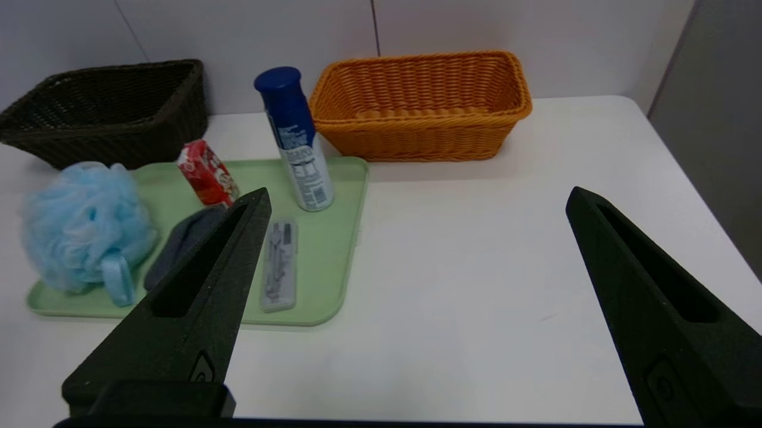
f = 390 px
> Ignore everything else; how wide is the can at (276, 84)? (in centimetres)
4.3 cm
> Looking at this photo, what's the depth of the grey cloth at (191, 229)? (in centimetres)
44.1 cm
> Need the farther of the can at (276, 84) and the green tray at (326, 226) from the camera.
the green tray
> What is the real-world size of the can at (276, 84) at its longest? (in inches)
6.9 in
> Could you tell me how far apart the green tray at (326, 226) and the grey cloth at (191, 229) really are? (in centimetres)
15.4 cm
